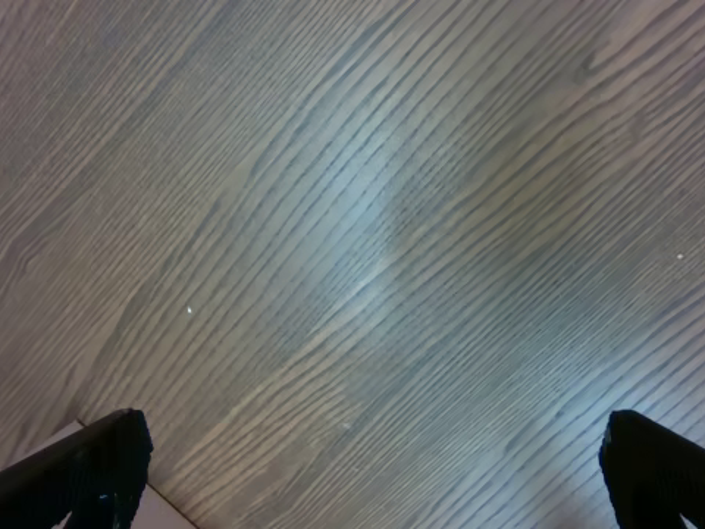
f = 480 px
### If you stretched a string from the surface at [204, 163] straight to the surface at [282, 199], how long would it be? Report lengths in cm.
around 6 centimetres

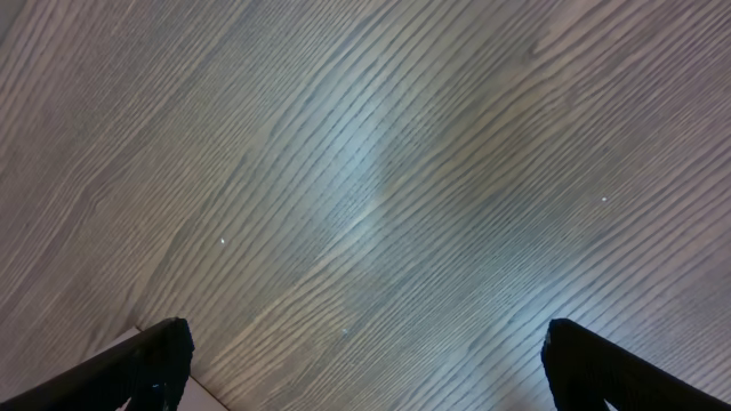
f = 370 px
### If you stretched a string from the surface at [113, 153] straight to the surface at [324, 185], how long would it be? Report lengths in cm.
around 22 centimetres

